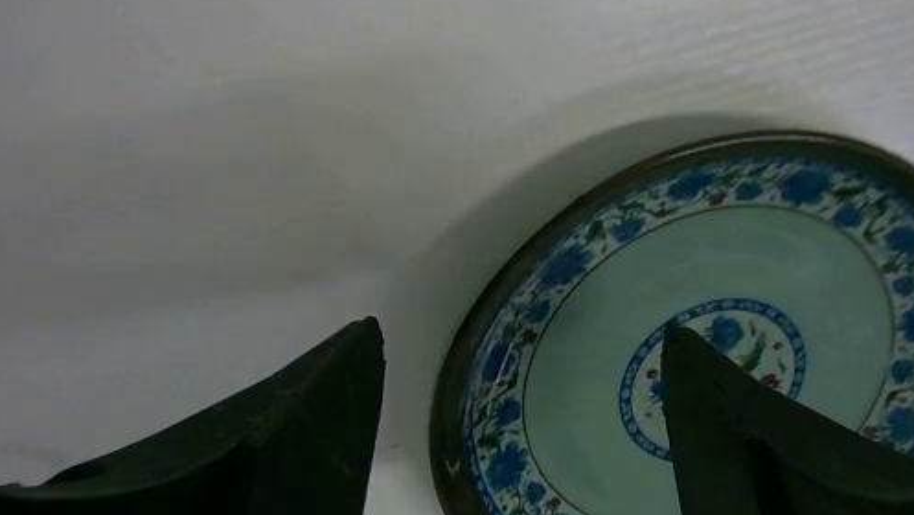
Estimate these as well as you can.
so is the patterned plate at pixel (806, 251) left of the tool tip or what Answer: nope
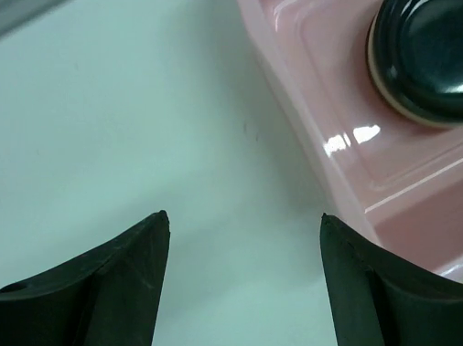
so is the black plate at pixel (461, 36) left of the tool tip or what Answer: nope
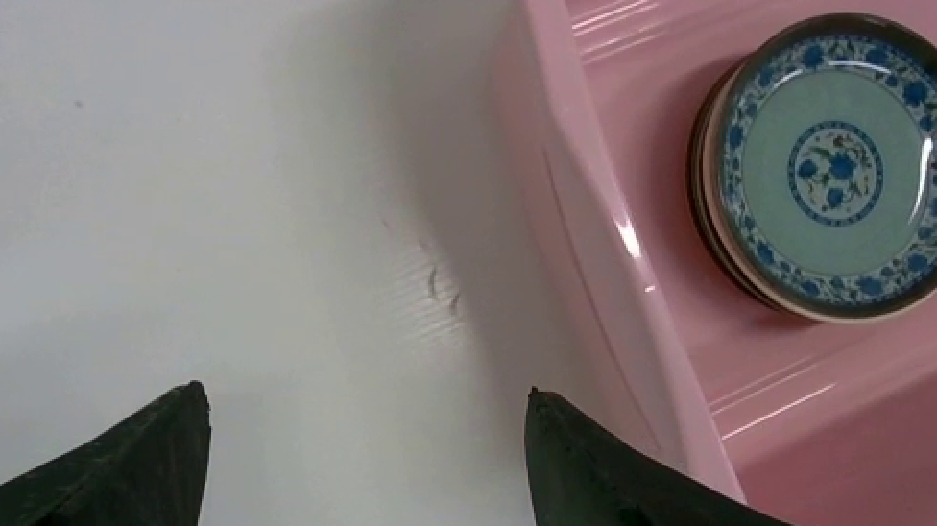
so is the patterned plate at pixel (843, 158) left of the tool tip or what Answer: nope
